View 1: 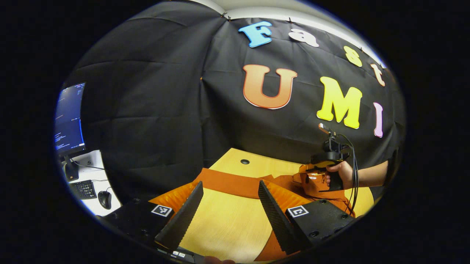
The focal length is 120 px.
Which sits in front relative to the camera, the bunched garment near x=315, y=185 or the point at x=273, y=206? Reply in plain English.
That would be the point at x=273, y=206.
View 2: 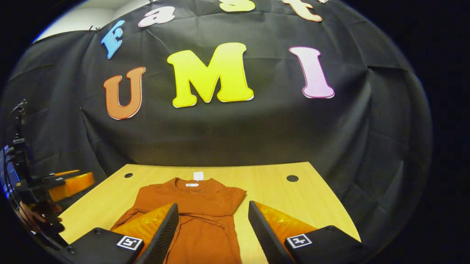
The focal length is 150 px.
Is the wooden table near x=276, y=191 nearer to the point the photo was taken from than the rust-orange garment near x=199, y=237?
no
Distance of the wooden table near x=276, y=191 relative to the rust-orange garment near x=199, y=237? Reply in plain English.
Around 34.5 cm, point to point.
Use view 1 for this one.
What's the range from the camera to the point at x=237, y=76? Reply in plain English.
I'd estimate 62.0 cm.
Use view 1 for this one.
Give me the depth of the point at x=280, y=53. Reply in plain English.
Approximately 51.6 cm.
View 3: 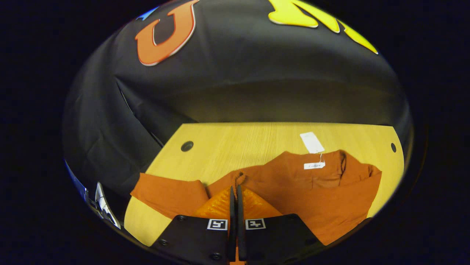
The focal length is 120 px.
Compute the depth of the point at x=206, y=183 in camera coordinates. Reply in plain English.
Depth: 28.8 cm.
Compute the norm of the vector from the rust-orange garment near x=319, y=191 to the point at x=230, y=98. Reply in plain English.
Roughly 37.4 cm in a straight line.
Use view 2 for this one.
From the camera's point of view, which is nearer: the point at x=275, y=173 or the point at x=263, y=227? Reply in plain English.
The closer one is the point at x=263, y=227.
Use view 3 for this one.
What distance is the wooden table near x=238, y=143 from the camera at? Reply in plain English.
It's about 37.7 cm away.
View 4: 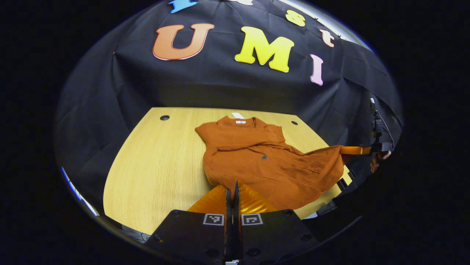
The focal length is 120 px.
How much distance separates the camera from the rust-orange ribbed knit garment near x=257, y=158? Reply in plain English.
Looks like 35.7 cm.
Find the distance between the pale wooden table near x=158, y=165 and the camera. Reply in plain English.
It's 26.8 cm away.
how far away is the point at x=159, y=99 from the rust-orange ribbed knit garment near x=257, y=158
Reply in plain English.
About 63.5 cm.
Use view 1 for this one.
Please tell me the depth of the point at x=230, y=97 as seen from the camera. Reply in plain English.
65.3 cm.
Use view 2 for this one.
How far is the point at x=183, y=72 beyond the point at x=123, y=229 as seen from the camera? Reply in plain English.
Around 54.5 cm, I think.
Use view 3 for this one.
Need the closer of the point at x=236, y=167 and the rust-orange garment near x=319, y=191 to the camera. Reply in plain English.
The rust-orange garment near x=319, y=191, by the look of it.
